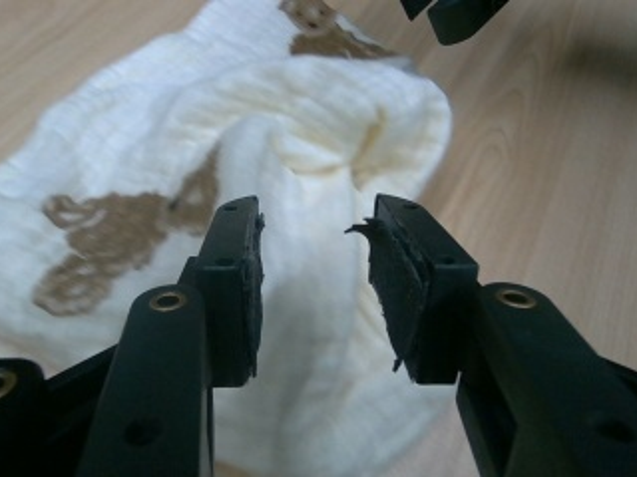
<question>How far does the camera sit from the surface at 64,324? (Unit: mm)</question>
<answer>146 mm or so.</answer>
<question>How far from the camera would you say the surface at 86,273 is? (Unit: mm)</question>
<answer>I'd estimate 154 mm.</answer>
<question>Does the surface at 600,48 appear closer to the camera than the surface at 154,142 in this picture?</question>
<answer>No.</answer>
<question>So how far away from us is the surface at 118,233 in this picture? (Unit: mm)</question>
<answer>The camera is 163 mm from the surface at 118,233.</answer>
<question>Not the pixel distance, the real one: how far is the surface at 86,273 from the surface at 474,430? (Unit: mm)</question>
<answer>roughly 140 mm</answer>
<question>Which one is more in the foreground, the surface at 140,223 or the surface at 474,430?</question>
<answer>The surface at 474,430 is the nearer one.</answer>
<question>Let me check the distance from the surface at 154,142 to the surface at 600,48. (Unit: mm)</question>
<answer>About 289 mm, straight-line.</answer>
